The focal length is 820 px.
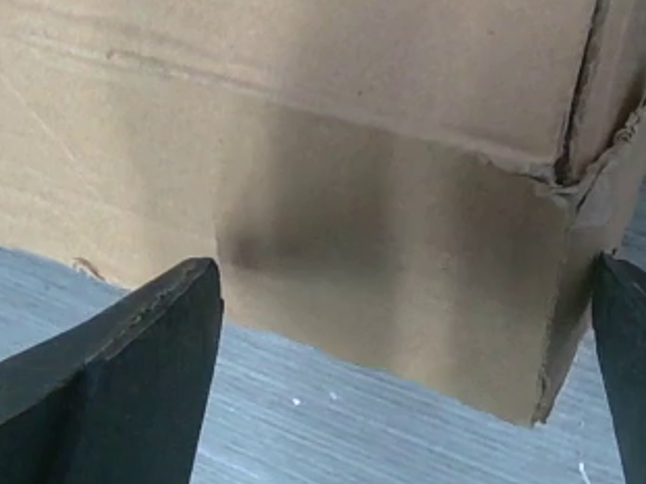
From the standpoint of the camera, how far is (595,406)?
188mm

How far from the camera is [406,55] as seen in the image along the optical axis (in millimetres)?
119

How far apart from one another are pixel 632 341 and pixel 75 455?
78 millimetres

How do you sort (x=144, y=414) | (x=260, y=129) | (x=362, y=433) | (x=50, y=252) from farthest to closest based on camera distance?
(x=362, y=433)
(x=50, y=252)
(x=260, y=129)
(x=144, y=414)

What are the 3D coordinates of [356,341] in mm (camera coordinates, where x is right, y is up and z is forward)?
(6, -18, 148)

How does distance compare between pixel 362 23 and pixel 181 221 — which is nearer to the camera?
pixel 362 23

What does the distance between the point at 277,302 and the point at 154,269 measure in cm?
2.7

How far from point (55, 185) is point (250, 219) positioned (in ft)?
0.16

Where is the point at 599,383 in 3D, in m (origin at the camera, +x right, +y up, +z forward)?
(0.064, -0.033, 0.186)

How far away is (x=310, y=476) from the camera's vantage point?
23.0 cm

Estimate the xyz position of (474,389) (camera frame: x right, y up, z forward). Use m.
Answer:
(0.026, -0.025, 0.141)

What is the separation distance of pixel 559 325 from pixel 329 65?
56 millimetres

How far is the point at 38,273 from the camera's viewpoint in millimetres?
258

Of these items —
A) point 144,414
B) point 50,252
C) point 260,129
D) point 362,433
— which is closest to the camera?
point 144,414

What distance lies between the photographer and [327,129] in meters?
0.13

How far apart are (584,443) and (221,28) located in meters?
0.13

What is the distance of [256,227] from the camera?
0.478 feet

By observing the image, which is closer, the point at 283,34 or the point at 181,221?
the point at 283,34

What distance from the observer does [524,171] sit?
0.12m

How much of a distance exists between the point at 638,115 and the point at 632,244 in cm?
4.4

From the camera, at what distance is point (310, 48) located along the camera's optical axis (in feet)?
0.41

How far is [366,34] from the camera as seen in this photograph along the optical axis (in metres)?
0.12

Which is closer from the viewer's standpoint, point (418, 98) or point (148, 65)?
point (418, 98)
